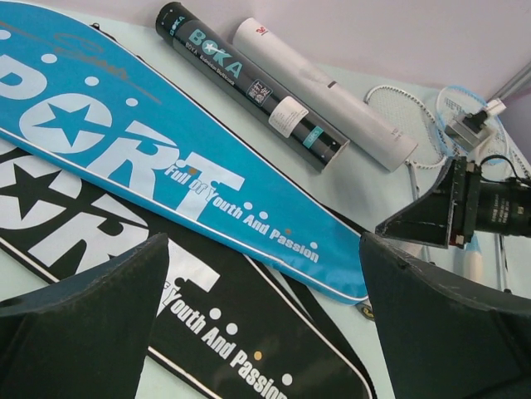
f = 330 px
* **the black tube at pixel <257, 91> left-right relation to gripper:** left
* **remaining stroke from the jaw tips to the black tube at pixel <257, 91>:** 382 mm
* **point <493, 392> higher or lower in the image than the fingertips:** lower
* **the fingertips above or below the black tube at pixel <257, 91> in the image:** below
